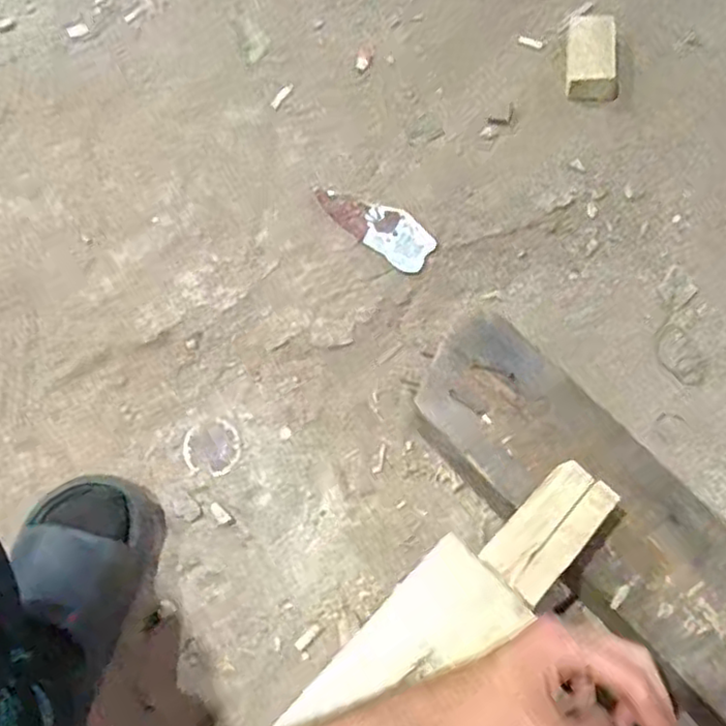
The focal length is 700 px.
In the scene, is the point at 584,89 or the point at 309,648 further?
the point at 584,89

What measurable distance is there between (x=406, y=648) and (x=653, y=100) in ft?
2.069

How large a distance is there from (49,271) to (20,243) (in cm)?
4.8

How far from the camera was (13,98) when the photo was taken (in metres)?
0.796

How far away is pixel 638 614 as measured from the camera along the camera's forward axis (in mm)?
532

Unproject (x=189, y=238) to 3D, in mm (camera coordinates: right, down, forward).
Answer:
(-181, -130, 733)

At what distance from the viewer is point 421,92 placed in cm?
78.8

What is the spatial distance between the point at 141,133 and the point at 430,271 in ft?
1.197

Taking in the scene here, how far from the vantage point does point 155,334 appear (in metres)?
0.701

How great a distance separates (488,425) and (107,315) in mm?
398

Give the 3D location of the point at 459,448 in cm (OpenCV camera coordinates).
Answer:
(8.1, 7.2, 59.1)

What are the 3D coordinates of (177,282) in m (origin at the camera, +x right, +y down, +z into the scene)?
(-0.189, -0.082, 0.716)

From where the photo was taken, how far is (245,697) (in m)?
0.586

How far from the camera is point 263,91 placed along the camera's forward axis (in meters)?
0.808

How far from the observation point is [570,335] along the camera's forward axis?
69.5 centimetres

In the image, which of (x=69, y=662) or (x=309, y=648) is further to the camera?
(x=309, y=648)

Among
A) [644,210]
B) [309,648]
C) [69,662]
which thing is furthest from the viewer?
[644,210]

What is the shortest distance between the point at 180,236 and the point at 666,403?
51.4 cm

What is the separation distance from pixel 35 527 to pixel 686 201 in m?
0.698

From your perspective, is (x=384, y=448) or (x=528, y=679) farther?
(x=384, y=448)

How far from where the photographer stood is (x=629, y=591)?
0.536m

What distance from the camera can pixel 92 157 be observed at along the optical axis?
2.554 feet

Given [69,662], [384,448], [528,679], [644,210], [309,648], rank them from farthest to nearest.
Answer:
[644,210] → [384,448] → [309,648] → [69,662] → [528,679]
